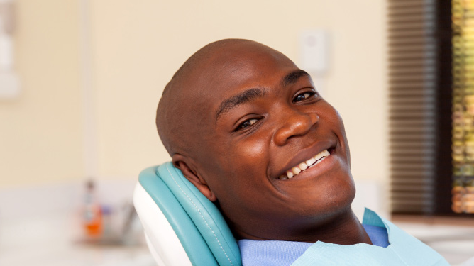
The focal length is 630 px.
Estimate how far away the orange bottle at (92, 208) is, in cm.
260.9
